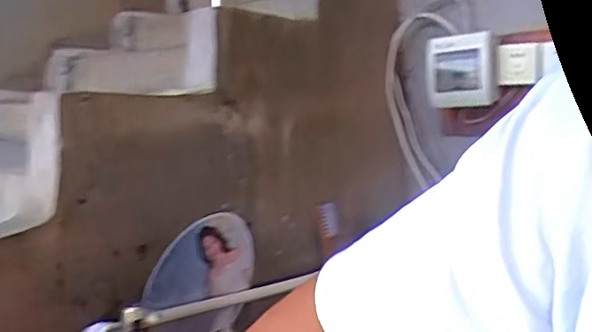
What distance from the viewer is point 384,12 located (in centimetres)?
135.1

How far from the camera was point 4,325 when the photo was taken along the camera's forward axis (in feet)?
2.093

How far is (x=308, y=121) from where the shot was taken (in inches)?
45.94

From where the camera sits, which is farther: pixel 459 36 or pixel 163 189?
pixel 459 36

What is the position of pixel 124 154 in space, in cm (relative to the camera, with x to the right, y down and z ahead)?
(-23.0, -1.5, 74.7)

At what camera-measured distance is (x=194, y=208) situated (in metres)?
0.873

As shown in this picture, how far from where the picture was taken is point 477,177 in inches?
12.84

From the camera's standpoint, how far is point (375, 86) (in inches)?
52.70

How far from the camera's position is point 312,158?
1175mm

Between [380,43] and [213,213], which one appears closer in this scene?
[213,213]

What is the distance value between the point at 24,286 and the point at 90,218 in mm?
119

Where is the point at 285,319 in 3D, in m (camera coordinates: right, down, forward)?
(-0.006, 0.096, 0.350)

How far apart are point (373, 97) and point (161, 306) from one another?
2.431 ft

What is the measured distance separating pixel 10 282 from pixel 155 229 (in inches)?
8.51

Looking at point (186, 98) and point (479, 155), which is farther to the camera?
point (186, 98)

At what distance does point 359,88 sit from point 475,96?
263 millimetres

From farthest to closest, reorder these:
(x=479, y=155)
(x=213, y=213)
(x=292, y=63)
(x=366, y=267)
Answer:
(x=292, y=63) → (x=213, y=213) → (x=366, y=267) → (x=479, y=155)

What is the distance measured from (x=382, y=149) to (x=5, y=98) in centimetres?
106.7

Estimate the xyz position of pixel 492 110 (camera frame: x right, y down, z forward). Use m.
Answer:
(0.451, -0.127, 1.280)

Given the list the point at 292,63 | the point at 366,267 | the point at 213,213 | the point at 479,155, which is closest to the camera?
the point at 479,155

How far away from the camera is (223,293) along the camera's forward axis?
0.925 meters

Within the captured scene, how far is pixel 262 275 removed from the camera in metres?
1.002

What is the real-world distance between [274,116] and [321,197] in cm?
21.8
